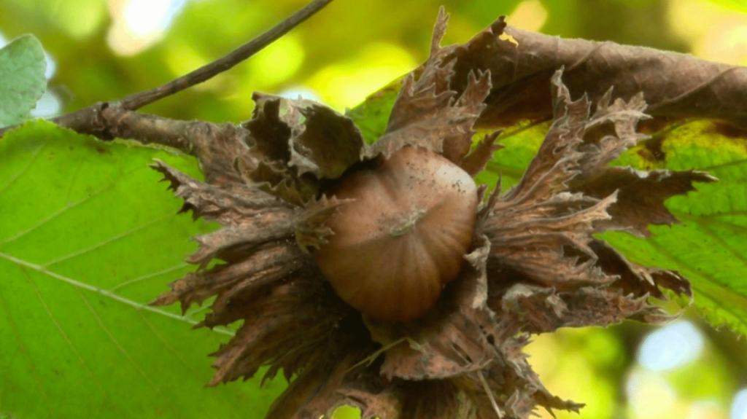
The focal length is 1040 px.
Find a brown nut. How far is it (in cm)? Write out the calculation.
Location: (400, 233)
Edges: (356, 308), (443, 157)
Size in pixels = √((443 - 356)² + (308 - 157)²) = 174 px
True size ≈ 1.7 cm
Depth = focal length · true size / size in pixels = 1040 · 1.7 / 174 = 10.2 cm
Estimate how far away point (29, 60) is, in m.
0.136
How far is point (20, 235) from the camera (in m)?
0.126
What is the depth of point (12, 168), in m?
0.123
